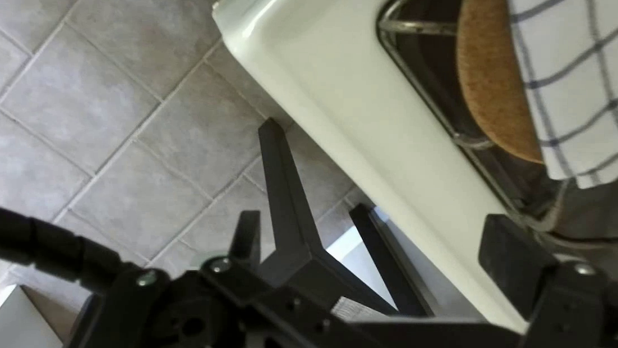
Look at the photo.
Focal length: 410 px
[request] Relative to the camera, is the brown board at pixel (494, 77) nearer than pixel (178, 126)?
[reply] Yes
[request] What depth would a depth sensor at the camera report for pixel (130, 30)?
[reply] 107.0 centimeters
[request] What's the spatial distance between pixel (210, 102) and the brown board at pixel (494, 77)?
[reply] 101.1 centimeters
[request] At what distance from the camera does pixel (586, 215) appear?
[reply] 34.9 centimeters
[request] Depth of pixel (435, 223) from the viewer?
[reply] 33.0 centimeters
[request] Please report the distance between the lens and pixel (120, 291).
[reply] 10.0 centimeters
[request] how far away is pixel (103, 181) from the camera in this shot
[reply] 123.0 centimeters
